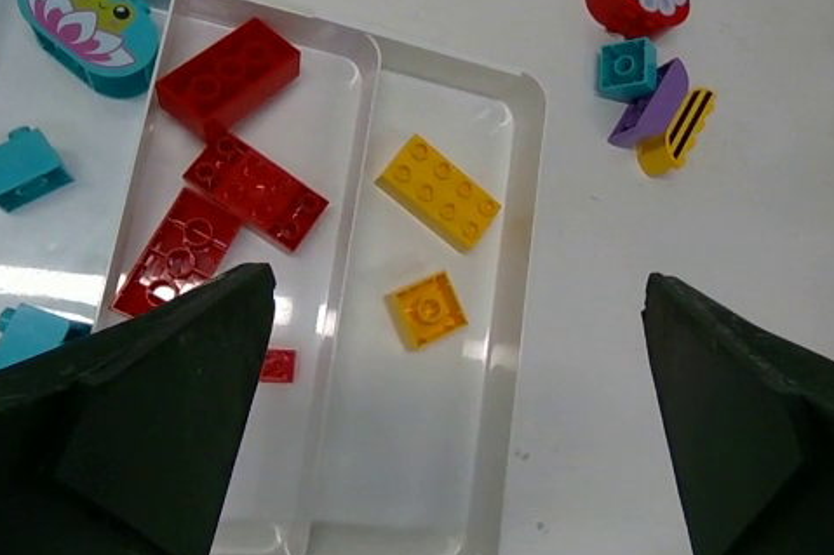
**Listing them right to left as the camera sees them, which should I name first, the yellow-orange brick at column 422, row 180 or the small teal lego at column 16, row 171?
A) the small teal lego
B) the yellow-orange brick**
B

**Suppose a light puff of air blows the small teal lego at column 16, row 171 slightly toward the camera's left. Do the small teal lego at column 16, row 171 and the yellow-orange brick at column 422, row 180 end up closer together or further apart?
A) closer together
B) further apart**
B

